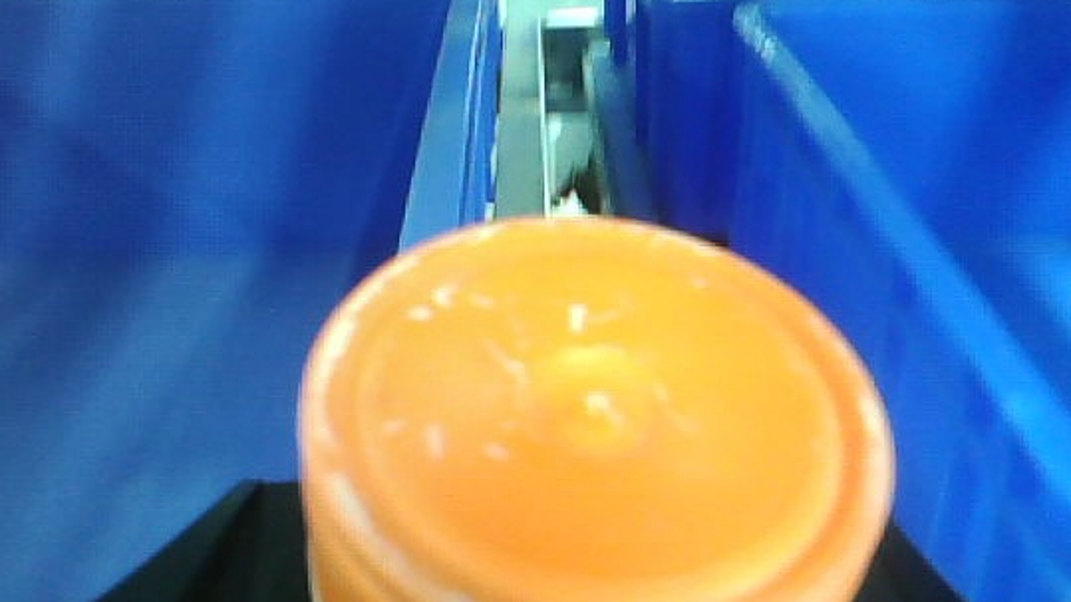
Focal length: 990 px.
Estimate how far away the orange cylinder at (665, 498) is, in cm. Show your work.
Real size: about 4.7 cm
Edge pixels: (303, 498), (891, 498)
Apparent size = 891 - 303 = 588 px
Distance from the camera = focal length * real size / apparent size = 990 * 4.7 / 588 = 7.9 cm
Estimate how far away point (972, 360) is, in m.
0.249
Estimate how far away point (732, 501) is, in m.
0.077
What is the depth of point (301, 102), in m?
0.551
